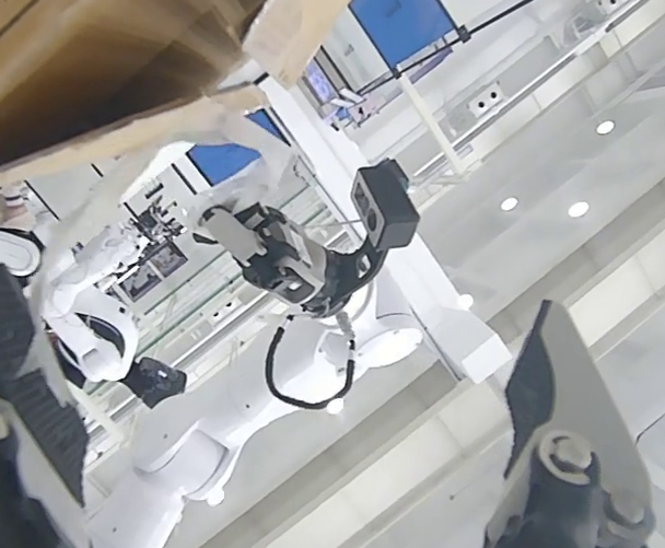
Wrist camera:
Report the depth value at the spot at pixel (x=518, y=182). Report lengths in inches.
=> About 289.9 inches
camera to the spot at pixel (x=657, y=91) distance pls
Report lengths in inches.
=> About 270.9 inches
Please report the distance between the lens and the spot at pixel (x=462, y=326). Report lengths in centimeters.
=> About 672.6 centimeters
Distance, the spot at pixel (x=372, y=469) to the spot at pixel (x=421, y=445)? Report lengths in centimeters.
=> About 66.8 centimeters
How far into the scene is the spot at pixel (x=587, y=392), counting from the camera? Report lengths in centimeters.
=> About 9.9 centimeters
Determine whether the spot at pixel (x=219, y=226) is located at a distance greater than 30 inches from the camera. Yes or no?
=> No
